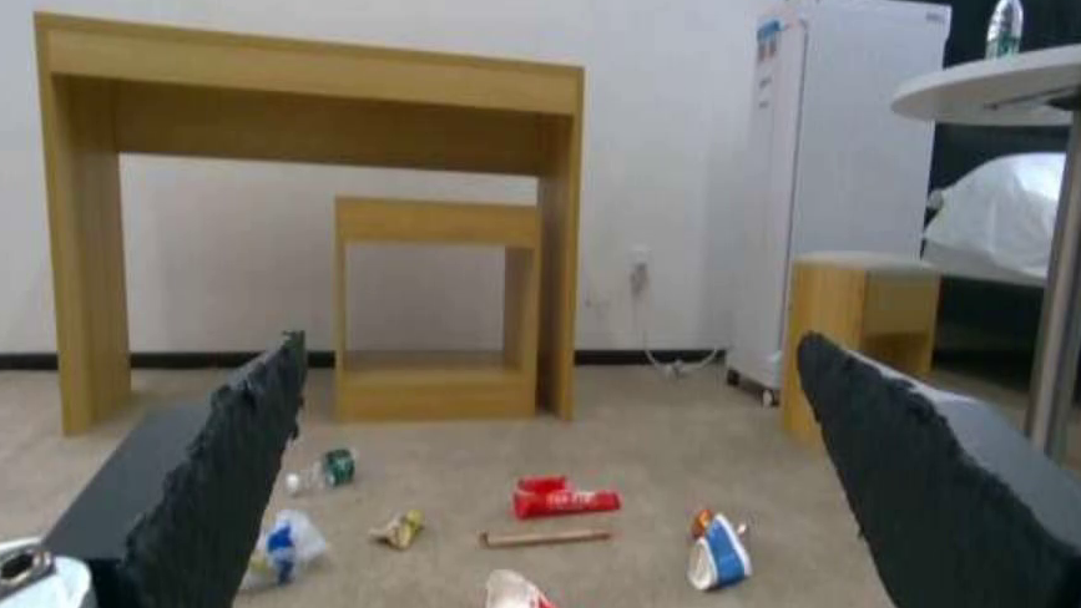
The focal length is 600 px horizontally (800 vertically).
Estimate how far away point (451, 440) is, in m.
1.626
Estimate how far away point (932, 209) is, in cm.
275.2
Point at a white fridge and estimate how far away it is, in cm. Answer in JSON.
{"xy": [839, 165], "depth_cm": 199.2}
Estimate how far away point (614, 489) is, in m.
1.392
